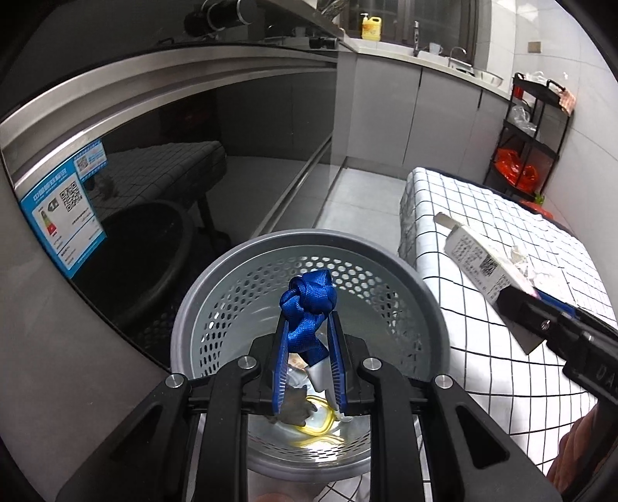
Compute the depth difference, the spot at pixel (369,125) minus the spot at pixel (409,189). I need it in cm. No need to be exact. Don't use digits.

sixty-nine centimetres

Measure how far the spot at pixel (409,189) and the knotted blue woven strap near (307,301) are from each other. I need it in cm. No need to be exact. Don't use digits.

forty-eight centimetres

Does the gap between the lens and the knotted blue woven strap near (307,301) exceed 8.1 centimetres?

yes

Depth of the spot at pixel (129,214) from the viewer? I need it in cm. No need to be exact. Don't use digits.

fifteen centimetres

I want the one farther from the camera, the spot at pixel (314,372) or the spot at pixel (286,148).

the spot at pixel (286,148)

Given 23 centimetres, is the spot at pixel (363,453) nearer the camera than that?

yes

What depth would a depth sensor at the camera report for the spot at pixel (224,66)? I need it in cm. No need to be exact. Don't use digits.

nineteen centimetres

What is the true 3D distance from the spot at pixel (224,66) to the spot at pixel (286,148)? I need it in cm. No need to be exact. Don't use digits.

twenty-five centimetres

